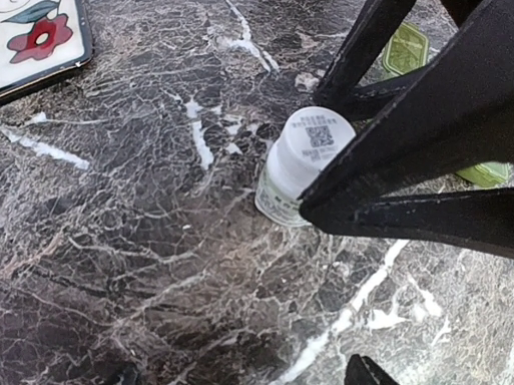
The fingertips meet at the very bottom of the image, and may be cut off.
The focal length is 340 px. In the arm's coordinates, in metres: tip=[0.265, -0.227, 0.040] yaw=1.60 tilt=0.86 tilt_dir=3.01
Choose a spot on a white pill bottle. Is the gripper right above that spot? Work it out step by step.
White pill bottle: at (316, 133)
Spot straight below the gripper: (232, 370)
Offset right in the image ≈ 0.019 m
Offset up in the image ≈ 0.073 m
Image right, in the arm's axes = (cos(yaw), sin(yaw)) = (cos(1.60), sin(1.60)) = (-0.029, 1.000)
Image up, in the arm's axes = (-sin(yaw), cos(yaw)) = (-1.000, -0.029)
Move = offset right * image right + offset up * image up = 0.019 * (-0.029, 1.000) + 0.073 * (-1.000, -0.029) = (-0.074, 0.017) m
Goal = tip + move = (0.265, -0.227) + (-0.074, 0.017) = (0.191, -0.210) m
Distance to move = sqrt((-0.074)^2 + 0.017^2) = 0.076 m
Lined up (within 0.02 m)? 0.076 >= 0.02, so no
